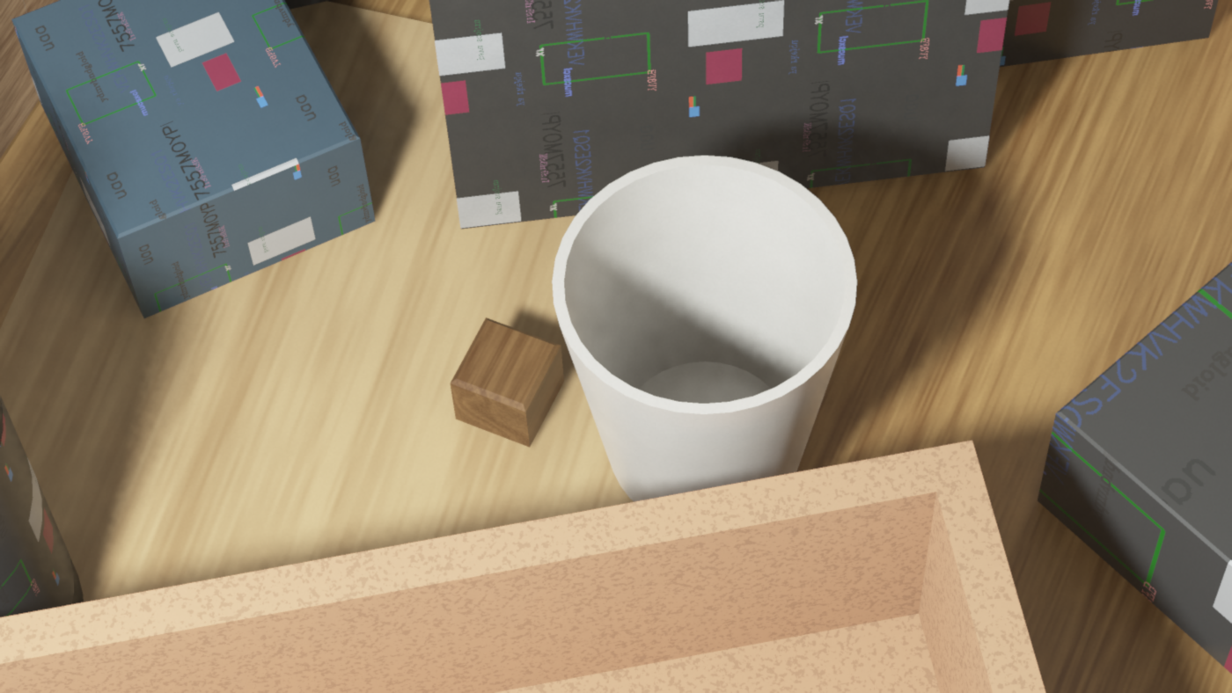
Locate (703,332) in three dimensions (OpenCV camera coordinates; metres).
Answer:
(0.025, -0.004, 0.813)

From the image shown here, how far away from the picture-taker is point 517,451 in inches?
32.07

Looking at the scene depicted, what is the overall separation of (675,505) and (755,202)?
9.2 centimetres

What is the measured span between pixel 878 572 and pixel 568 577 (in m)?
0.088

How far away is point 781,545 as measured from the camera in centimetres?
73.2

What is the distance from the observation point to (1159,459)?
0.751 m

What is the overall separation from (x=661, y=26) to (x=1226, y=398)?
18.2 cm

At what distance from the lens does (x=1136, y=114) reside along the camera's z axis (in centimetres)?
87.1

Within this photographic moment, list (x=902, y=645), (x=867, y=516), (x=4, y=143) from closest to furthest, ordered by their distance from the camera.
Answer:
1. (x=867, y=516)
2. (x=902, y=645)
3. (x=4, y=143)

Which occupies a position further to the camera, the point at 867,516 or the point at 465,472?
the point at 465,472

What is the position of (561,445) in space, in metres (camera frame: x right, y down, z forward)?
(-0.015, 0.028, 0.815)

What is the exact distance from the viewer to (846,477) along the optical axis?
726 mm

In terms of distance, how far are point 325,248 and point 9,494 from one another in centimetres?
16.8

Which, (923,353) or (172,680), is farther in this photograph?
(923,353)

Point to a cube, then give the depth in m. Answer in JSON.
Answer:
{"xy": [507, 382], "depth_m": 0.799}

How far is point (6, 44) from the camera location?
6.539 feet

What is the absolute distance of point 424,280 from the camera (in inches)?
33.26

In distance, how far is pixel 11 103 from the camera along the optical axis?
77.46 inches
